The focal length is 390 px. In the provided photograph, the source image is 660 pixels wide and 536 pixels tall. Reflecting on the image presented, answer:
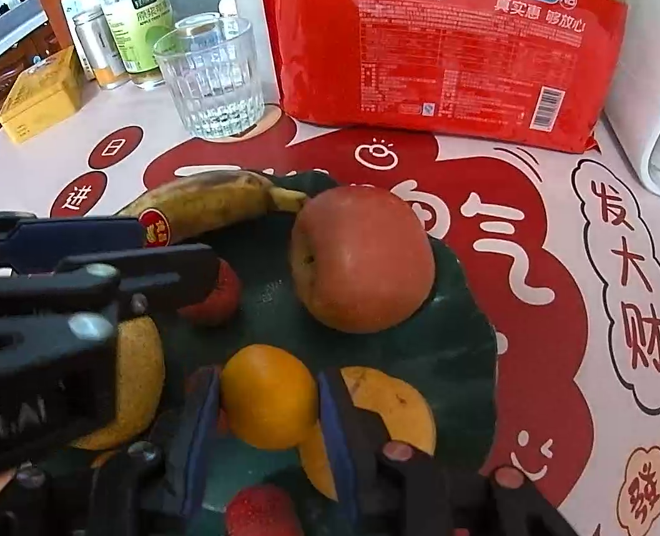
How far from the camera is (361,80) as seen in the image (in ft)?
0.82

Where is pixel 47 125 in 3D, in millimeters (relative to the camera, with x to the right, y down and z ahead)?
(-333, -180, 344)

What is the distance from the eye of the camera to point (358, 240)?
156 mm

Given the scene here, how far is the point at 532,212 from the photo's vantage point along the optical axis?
0.24 m

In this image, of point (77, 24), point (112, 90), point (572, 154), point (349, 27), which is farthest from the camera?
point (112, 90)

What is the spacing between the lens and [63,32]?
15.14 inches

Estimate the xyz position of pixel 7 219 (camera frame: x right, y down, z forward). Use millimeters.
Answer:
(-104, -17, 91)

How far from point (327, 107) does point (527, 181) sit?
0.17 meters

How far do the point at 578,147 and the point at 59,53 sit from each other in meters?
0.67

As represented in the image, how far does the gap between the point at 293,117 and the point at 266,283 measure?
0.17 meters

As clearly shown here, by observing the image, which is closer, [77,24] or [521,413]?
[521,413]

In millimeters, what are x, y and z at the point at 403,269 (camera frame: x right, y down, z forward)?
(31, 0, 158)

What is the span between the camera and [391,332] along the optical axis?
0.18 metres

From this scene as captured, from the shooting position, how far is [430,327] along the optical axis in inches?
7.07

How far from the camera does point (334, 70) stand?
0.25 m

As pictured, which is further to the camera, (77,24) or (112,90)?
(112,90)

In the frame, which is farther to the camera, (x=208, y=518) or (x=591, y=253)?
(x=591, y=253)

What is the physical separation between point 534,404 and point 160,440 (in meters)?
0.18

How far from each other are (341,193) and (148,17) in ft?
1.06

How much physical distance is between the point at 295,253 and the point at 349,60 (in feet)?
0.51

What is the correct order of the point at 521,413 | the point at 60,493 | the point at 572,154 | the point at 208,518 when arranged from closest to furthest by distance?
the point at 60,493
the point at 208,518
the point at 521,413
the point at 572,154

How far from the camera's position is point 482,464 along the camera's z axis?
0.13 m

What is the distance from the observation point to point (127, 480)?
0.06 metres
